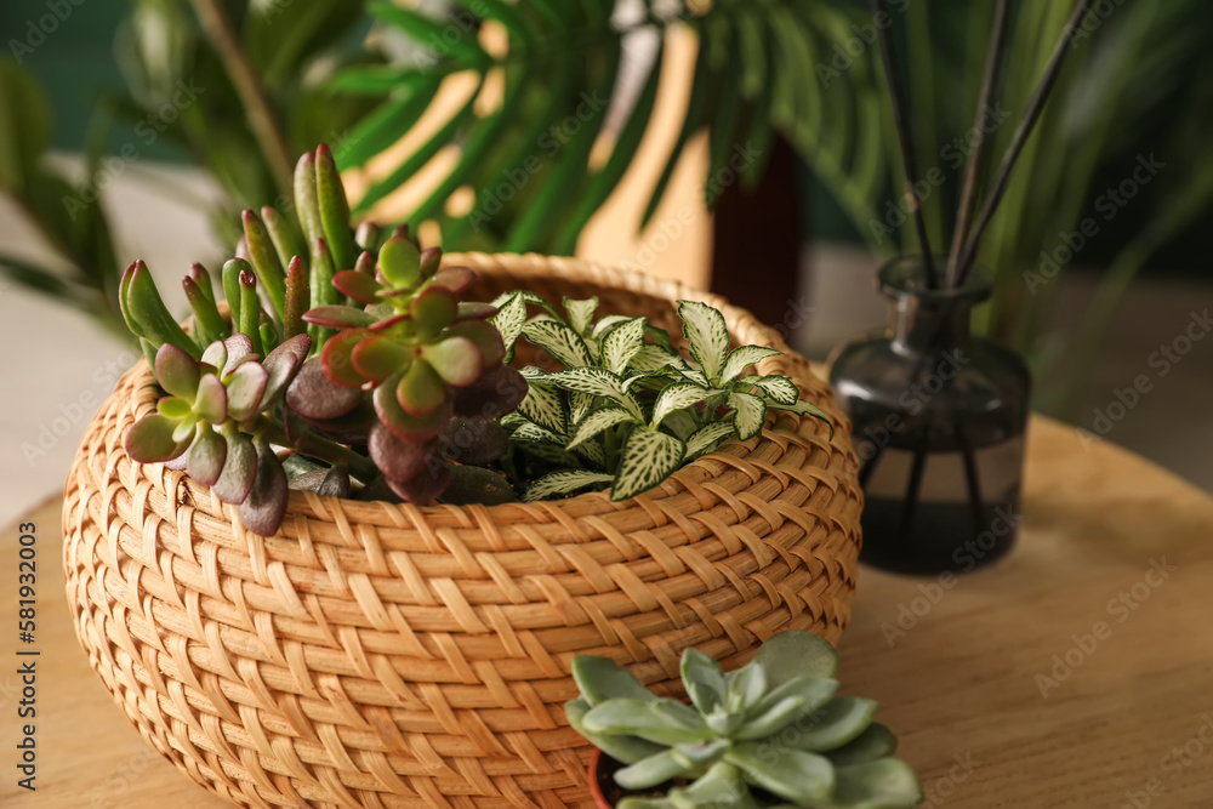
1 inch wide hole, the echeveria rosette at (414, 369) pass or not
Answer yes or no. no
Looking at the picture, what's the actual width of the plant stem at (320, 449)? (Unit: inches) 0.2 inches
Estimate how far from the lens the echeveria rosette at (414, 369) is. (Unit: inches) 16.5 inches
